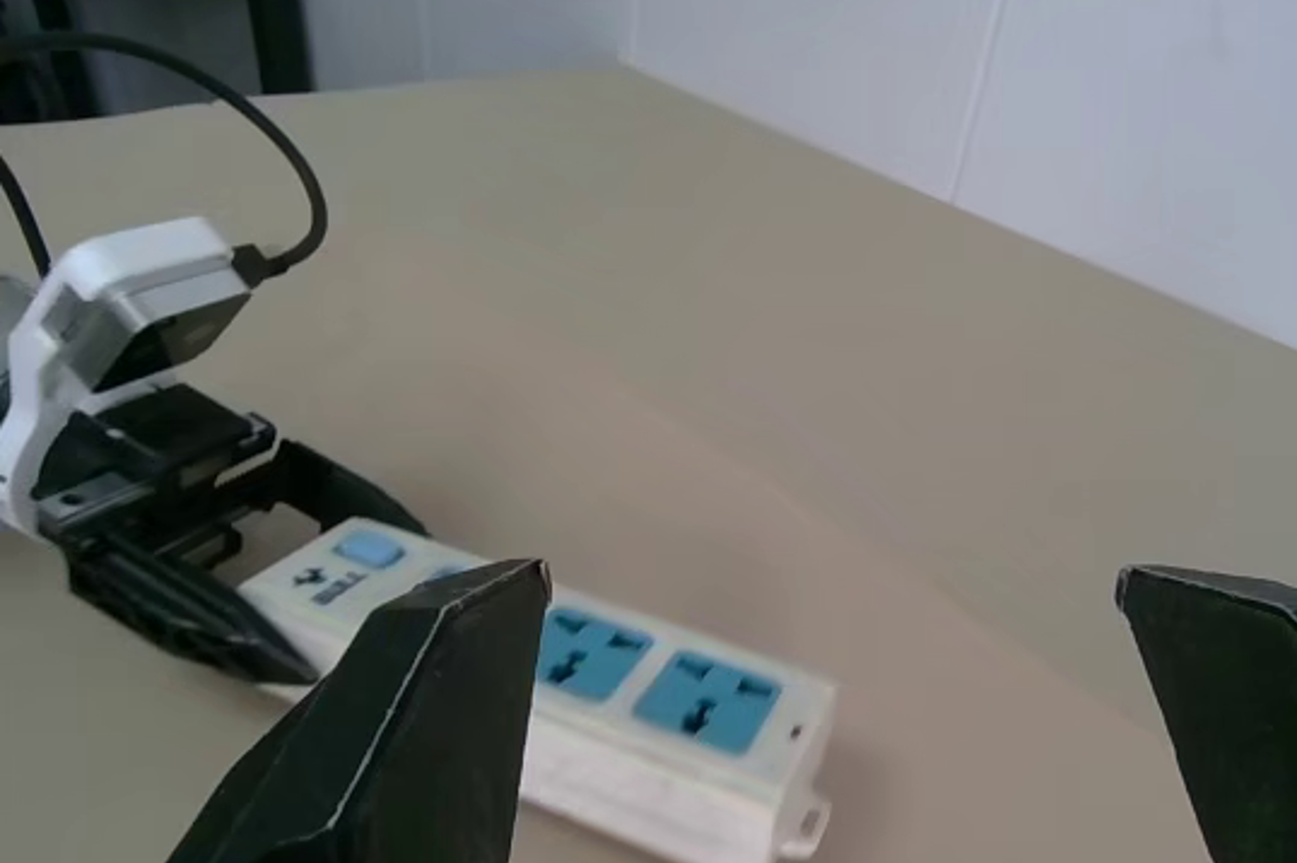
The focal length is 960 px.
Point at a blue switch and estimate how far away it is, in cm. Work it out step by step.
Position in the image: (367, 548)
Opposite edges: (344, 538), (398, 560)
Apparent size = sqrt((398 - 344)^2 + (560 - 538)^2) = 58 px
Real size ≈ 2.0 cm
Depth = focal length * real size / apparent size = 960 * 2.0 / 58 = 33.1 cm
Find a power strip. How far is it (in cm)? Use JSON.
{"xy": [678, 741], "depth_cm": 25.8}
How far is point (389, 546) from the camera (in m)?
0.314
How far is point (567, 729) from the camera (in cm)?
26.1
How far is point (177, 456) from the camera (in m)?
0.289
